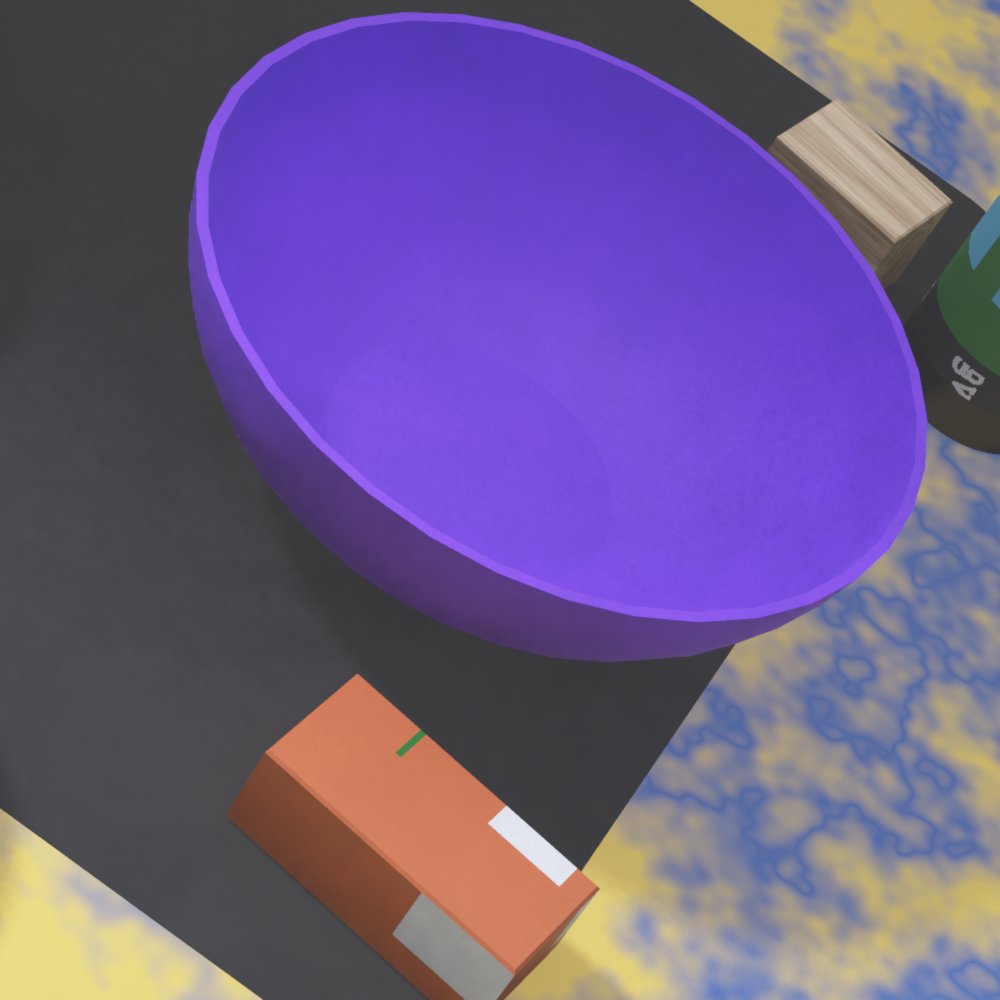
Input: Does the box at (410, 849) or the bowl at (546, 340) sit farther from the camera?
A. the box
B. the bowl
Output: B
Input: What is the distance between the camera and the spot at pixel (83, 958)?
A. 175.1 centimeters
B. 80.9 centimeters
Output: B
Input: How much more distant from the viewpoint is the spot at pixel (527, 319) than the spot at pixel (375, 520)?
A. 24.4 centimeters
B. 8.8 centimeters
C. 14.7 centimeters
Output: C
